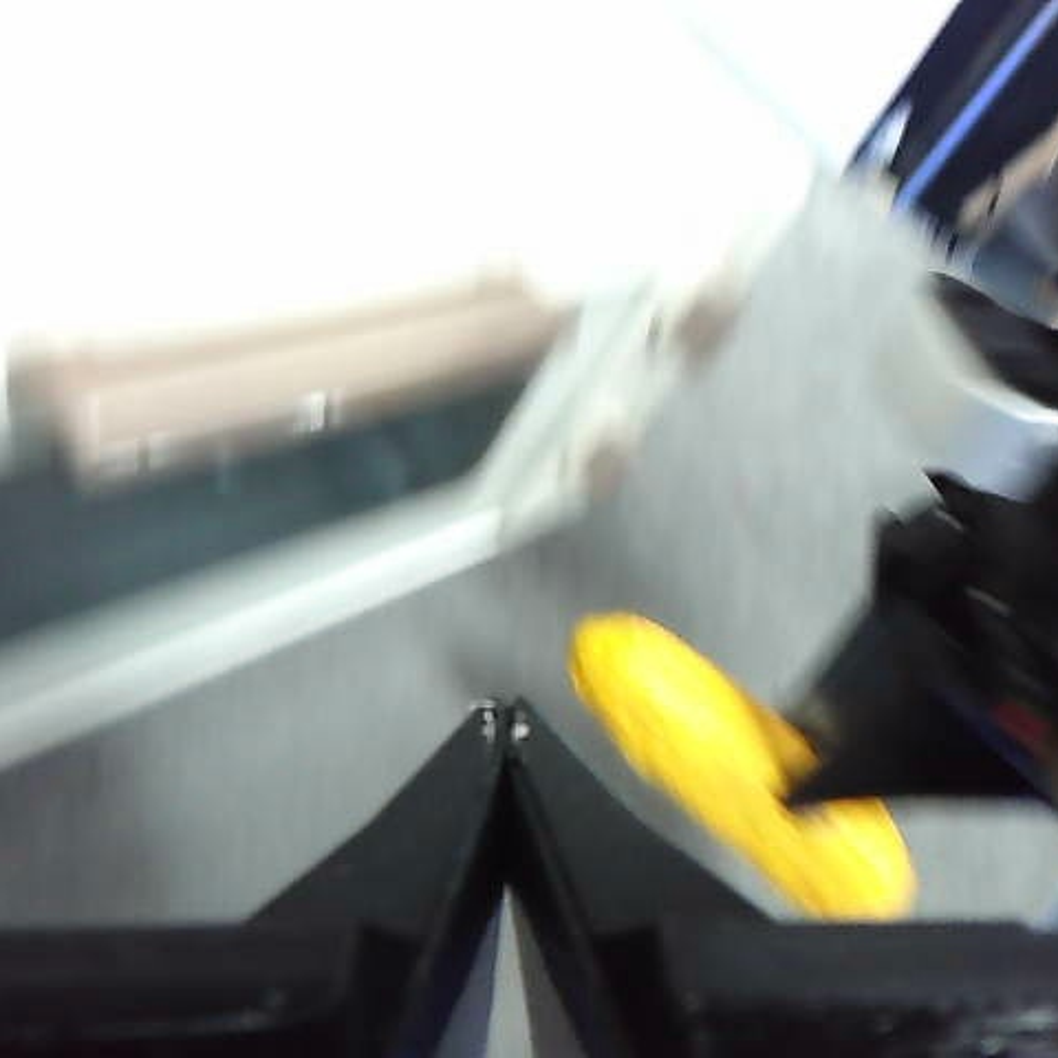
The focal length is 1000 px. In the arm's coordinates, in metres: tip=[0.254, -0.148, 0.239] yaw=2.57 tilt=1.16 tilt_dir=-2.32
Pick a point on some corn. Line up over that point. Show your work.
Corn: pixel (708, 739)
Spot straight below the gripper: below the image
Offset right in the image ≈ 0.103 m
Offset up in the image ≈ 0.091 m
Image right, in the arm's axes = (cos(yaw), sin(yaw)) = (cos(2.57), sin(2.57)) = (-0.841, 0.541)
Image up, in the arm's axes = (-sin(yaw), cos(yaw)) = (-0.541, -0.841)
Move = offset right × image right + offset up × image up = 0.103 × (-0.841, 0.541) + 0.091 × (-0.541, -0.841) = (-0.136, -0.021) m
Goal = tip + move = (0.254, -0.148) + (-0.136, -0.021) = (0.118, -0.169) m
Distance to move = √((-0.136)² + (-0.021)²) = 0.138 m
Lined up before moving (within 0.02 m)? 0.138 ≥ 0.02, so no
